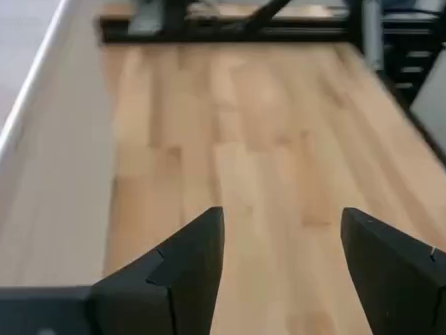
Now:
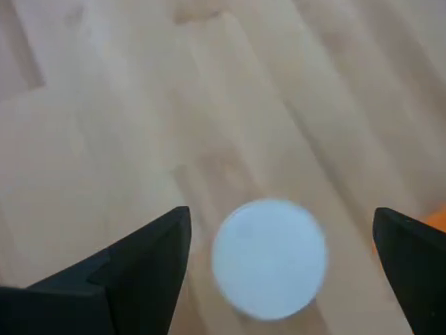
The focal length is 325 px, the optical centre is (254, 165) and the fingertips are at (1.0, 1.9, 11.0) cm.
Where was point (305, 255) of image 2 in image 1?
out of view
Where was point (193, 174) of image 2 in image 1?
[298, 329]
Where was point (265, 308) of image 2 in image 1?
out of view
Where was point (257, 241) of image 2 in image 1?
out of view
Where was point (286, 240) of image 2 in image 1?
out of view
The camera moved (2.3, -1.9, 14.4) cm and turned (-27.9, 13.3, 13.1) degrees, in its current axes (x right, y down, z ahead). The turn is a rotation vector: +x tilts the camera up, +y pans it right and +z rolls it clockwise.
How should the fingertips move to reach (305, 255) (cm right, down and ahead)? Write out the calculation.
Same point in image 1: out of view, so can't triangulate
Estimated depth ≈ 16.5 cm
Right of the camera = (x - centre x) · depth / focal length = (305 - 254) · 16.5 / 325 = 2.6 cm
Down from the camera = (y - centre y) · depth / focal length = (255 - 165) · 16.5 / 325 = 4.6 cm
From the fingertips = (right, down, depth) - fingertips = (2.6, 4.6, 16.5) - (1.0, 1.9, 11.0) = (1.6, 2.7, 5.5) cm
Between the fingers? no
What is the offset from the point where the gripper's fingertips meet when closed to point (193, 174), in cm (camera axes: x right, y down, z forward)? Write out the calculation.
Same point in image 1: (298, 329)
Lens distortion: small
Corrected for the turn = (298, 329) rotated by (27.9, -13.3, -13.1) degrees = (236, 154)
Parallax in x = 236 - 193 = 43 px
Pixels from centre = 236 - 254 = -18 px
Depth = (focal length · move right - pixels from centre · move ahead) / parallax = (325 · 2.3 - (-18) · 14.4) / 43 = (747.5 - (-259.2)) / 43 = 1006.7 / 43 = 23.4 cm
Right of the camera = (x - centre x) · depth / focal length = (193 - 254) · 23.4 / 325 = -4.4 cm
Down from the camera = (y - centre y) · depth / focal length = (174 - 165) · 23.4 / 325 = 0.6 cm
From the fingertips = (right, down, depth) - fingertips = (-4.4, 0.6, 23.4) - (1.0, 1.9, 11.0) = (-5.4, -1.3, 12.4) cm
Between the fingers? no
